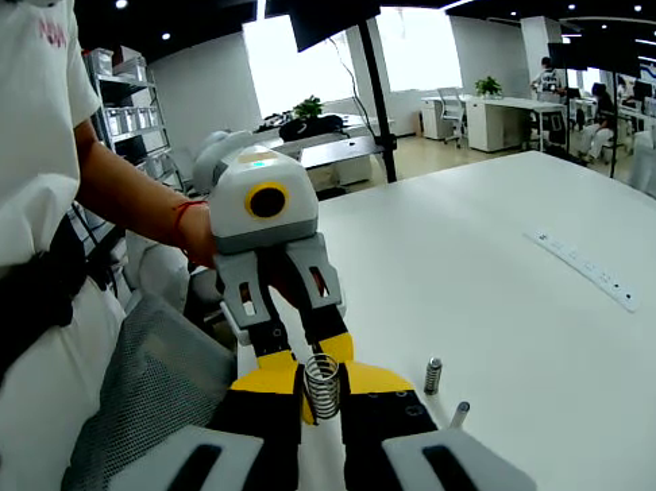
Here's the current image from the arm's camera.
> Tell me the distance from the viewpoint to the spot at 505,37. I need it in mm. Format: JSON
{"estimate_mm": 3898}
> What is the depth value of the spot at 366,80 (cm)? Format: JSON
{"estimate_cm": 400.9}
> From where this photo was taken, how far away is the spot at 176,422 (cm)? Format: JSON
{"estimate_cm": 23.9}
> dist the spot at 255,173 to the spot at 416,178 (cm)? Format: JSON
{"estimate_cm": 78.8}
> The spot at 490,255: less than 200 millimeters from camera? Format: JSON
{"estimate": false}
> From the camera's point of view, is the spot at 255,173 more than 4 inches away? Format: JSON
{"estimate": true}
